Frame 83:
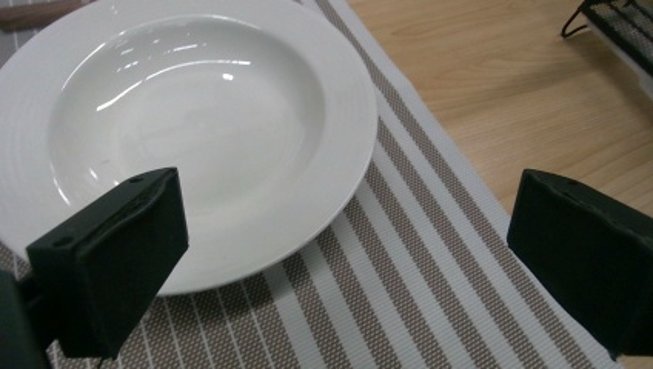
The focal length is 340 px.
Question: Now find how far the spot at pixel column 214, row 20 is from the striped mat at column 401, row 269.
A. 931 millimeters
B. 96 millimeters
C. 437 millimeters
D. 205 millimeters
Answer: D

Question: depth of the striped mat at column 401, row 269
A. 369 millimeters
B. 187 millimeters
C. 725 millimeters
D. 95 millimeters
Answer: B

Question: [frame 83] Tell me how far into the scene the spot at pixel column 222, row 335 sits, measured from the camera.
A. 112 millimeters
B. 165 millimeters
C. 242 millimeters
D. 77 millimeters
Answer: B

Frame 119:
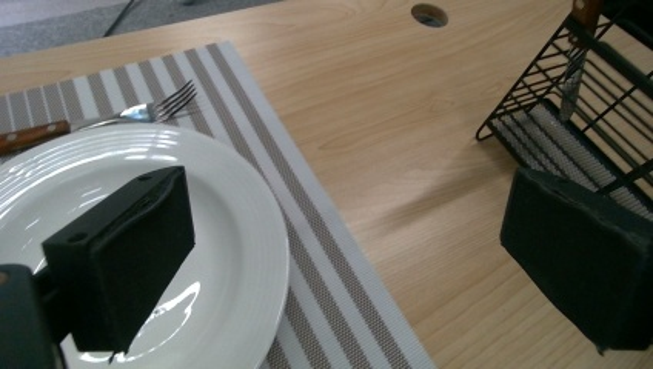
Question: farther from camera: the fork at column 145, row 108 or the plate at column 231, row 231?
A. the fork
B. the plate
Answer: A

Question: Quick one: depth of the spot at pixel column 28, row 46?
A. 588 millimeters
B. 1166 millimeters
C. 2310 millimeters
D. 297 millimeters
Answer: B

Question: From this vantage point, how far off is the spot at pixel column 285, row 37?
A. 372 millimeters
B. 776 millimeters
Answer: A

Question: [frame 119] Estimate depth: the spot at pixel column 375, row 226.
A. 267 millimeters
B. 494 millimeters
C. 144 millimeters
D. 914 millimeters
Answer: A

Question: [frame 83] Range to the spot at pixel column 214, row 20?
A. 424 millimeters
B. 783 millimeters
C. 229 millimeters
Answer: C

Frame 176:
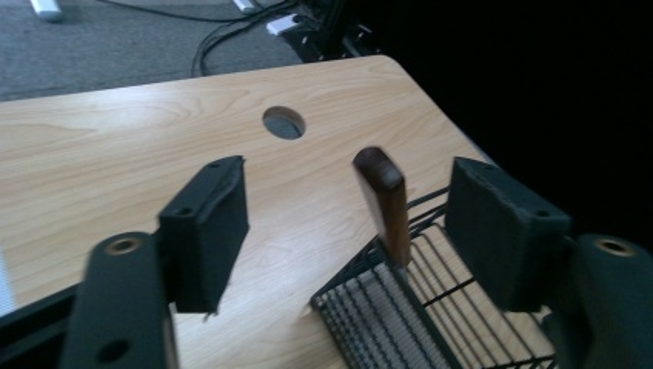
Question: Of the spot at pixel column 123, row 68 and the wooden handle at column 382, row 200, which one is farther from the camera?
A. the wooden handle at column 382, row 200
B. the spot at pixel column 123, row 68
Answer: B

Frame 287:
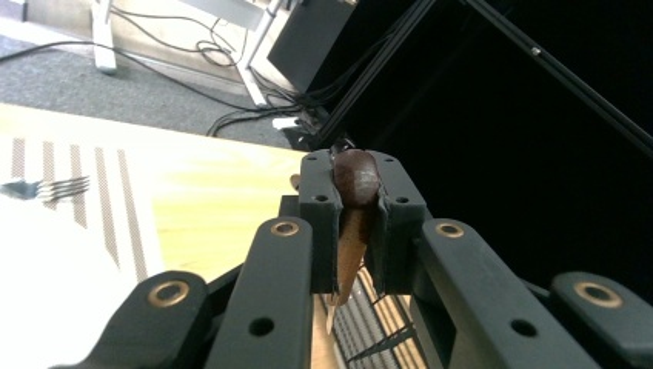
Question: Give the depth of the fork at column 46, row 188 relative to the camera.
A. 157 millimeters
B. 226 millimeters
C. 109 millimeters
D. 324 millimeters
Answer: D

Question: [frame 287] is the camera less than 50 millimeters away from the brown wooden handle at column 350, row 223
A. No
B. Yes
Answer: A

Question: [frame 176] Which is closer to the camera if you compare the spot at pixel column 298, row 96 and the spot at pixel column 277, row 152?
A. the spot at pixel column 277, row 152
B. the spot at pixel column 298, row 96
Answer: A

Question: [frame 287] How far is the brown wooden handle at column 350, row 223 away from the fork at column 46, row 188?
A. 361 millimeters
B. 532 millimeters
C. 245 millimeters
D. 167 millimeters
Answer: A

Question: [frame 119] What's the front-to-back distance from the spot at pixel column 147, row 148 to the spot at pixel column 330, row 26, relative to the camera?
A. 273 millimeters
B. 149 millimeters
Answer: B

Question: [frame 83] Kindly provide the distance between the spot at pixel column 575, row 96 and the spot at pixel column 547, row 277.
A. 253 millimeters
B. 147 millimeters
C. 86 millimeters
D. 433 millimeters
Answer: A

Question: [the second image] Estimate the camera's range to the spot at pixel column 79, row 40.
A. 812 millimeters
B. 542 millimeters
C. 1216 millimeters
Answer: C

